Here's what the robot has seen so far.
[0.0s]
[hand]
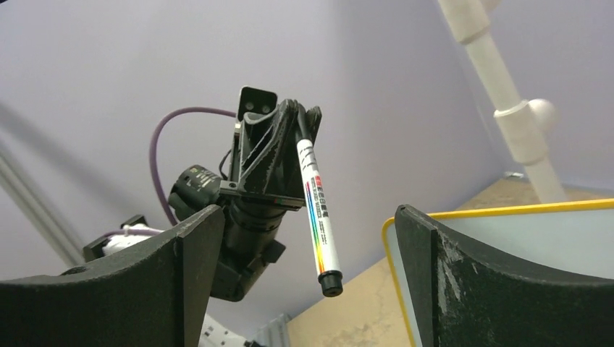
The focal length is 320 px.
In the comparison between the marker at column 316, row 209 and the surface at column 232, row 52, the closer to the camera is the marker at column 316, row 209.
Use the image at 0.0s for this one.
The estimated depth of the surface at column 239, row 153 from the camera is 0.291 m.
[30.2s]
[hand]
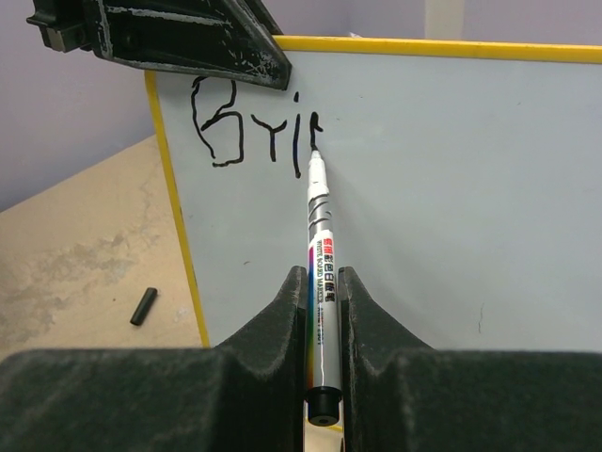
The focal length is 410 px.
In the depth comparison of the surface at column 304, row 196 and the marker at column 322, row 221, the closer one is the marker at column 322, row 221.
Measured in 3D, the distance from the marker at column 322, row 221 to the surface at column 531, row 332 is 0.137 m.
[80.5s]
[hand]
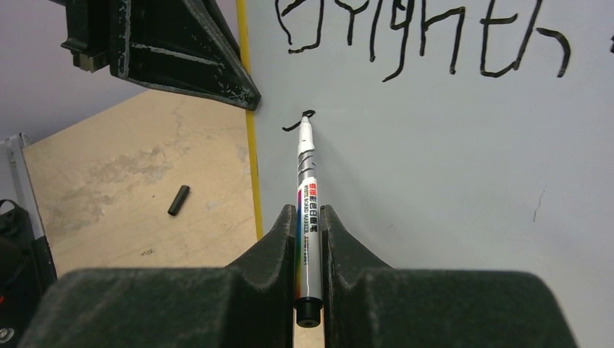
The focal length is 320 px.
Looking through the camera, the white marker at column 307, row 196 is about 0.146 m away.
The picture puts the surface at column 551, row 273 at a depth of 0.196 m.
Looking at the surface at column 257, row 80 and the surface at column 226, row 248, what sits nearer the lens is the surface at column 257, row 80.
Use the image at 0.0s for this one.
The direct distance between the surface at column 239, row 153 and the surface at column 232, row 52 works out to 0.521 m.
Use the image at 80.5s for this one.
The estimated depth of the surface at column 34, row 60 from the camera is 0.484 m.
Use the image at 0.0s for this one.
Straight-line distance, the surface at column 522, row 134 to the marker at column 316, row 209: 0.289 m.
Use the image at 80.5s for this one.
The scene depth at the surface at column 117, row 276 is 0.036 m.
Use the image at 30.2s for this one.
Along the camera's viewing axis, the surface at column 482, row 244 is 0.196 m out.
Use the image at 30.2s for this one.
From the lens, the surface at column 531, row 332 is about 0.206 m away.
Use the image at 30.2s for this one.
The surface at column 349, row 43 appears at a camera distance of 0.179 m.
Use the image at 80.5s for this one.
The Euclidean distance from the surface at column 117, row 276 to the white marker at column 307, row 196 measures 0.112 m.
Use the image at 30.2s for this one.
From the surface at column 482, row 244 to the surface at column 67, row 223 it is 0.542 m.
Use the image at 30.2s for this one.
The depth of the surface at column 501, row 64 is 0.161 m.
